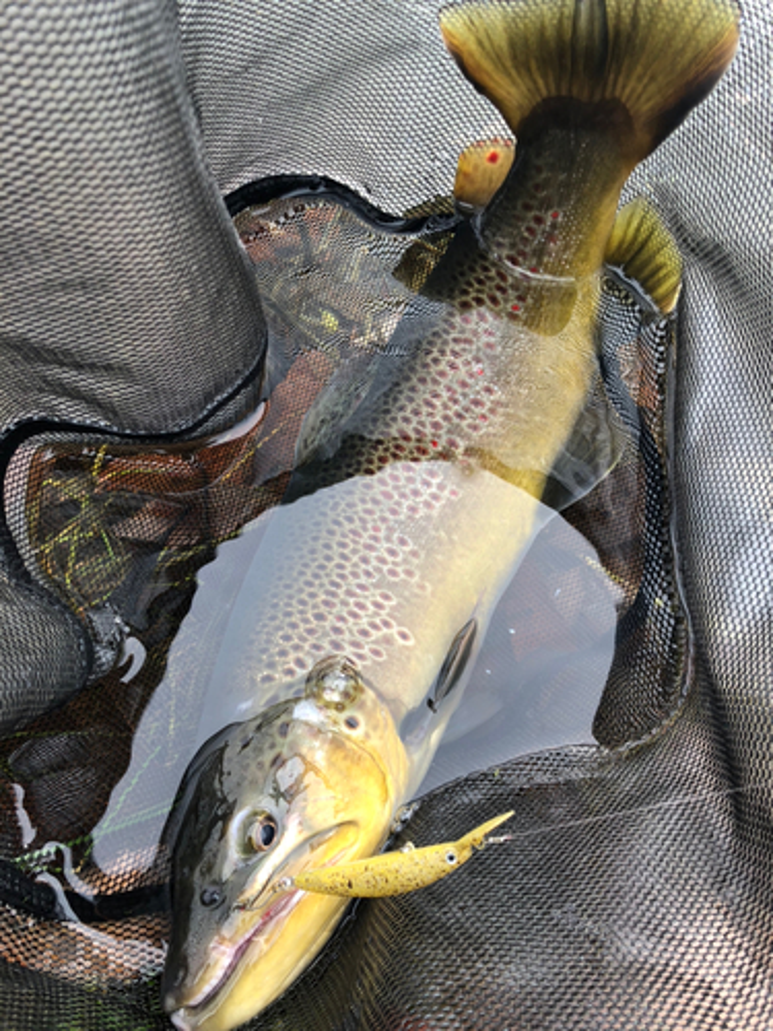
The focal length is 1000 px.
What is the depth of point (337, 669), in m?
0.43
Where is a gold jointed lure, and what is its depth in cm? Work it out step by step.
Position in the image: (398, 867)
Opposite edges: (293, 885), (506, 838)
Span in the image = sqrt((506 - 293)**2 + (885 - 838)**2) = 218 px
Real span ~ 7.0 cm
Depth = focal length * real span / span in the image = 1000 * 7.0 / 218 = 32.1 cm
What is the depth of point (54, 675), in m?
0.42
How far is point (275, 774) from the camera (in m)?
0.40
